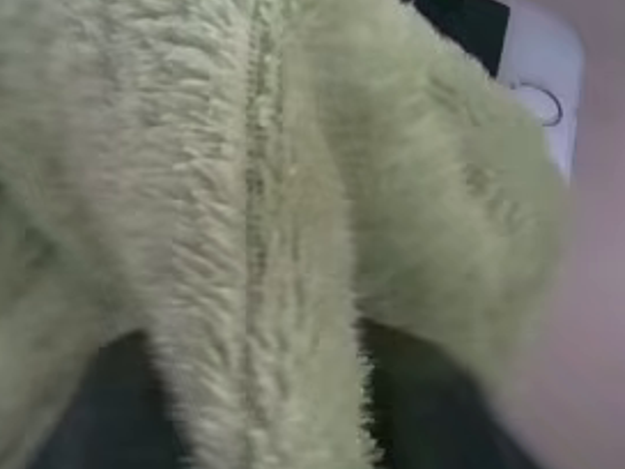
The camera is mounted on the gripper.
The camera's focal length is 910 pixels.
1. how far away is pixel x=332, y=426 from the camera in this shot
Pixel x=332, y=426 is at a depth of 66 millimeters.
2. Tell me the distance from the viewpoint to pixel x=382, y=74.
By my estimate, pixel x=382, y=74 is 88 millimeters from the camera.
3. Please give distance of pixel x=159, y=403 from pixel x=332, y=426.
The straight-line distance between pixel x=159, y=403 and pixel x=332, y=426 is 13 millimeters.
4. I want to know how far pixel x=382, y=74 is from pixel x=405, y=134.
Pixel x=382, y=74 and pixel x=405, y=134 are 8 millimeters apart.
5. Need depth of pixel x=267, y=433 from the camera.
Measured from the camera, pixel x=267, y=433 is 64 millimeters away.
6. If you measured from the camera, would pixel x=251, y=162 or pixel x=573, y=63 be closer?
Of pixel x=251, y=162 and pixel x=573, y=63, the one in front from the camera's view is pixel x=251, y=162.
